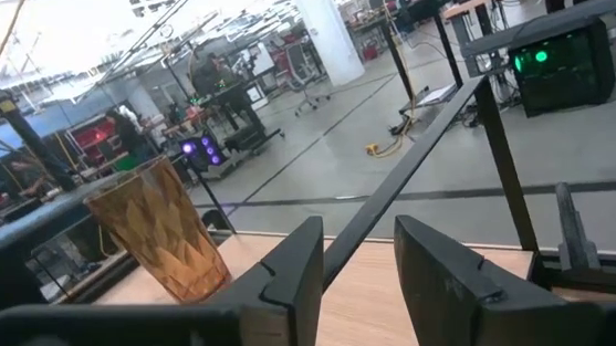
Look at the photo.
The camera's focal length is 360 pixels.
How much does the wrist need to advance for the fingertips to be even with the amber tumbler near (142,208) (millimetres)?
About 252 mm.
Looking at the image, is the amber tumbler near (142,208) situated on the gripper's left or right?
Left.
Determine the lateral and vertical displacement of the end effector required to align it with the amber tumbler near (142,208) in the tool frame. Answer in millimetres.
209 mm left and 123 mm down.
